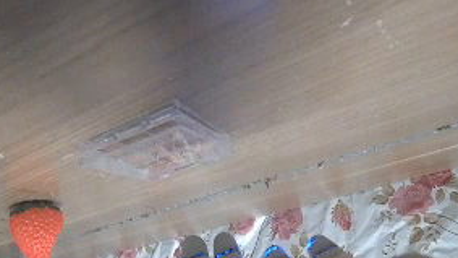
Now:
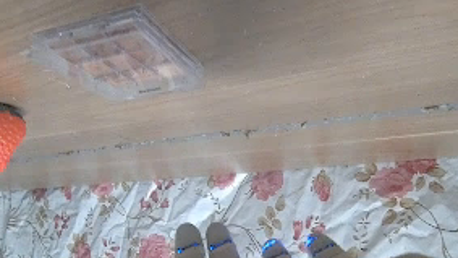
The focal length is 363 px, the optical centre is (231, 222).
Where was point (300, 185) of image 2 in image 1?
[320, 218]
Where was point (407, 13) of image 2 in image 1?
[414, 60]
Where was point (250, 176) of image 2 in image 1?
[268, 218]
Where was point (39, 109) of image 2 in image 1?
[74, 199]
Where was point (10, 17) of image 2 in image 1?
[57, 132]
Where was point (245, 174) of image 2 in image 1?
[263, 217]
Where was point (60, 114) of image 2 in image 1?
[92, 199]
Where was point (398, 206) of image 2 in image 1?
[423, 222]
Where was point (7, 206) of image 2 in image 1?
out of view
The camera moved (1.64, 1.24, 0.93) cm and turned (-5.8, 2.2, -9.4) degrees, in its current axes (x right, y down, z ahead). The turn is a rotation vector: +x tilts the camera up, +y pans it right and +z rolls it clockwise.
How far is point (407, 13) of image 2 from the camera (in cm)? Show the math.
Same point in image 1: (414, 60)
Lens distortion: small, but non-square pixels can throw off triangulation
Depth by eye ≈ 17.6 cm
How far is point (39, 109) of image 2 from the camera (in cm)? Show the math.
Same point in image 1: (74, 199)
Lens distortion: small, but non-square pixels can throw off triangulation
Depth by eye ≈ 30.7 cm
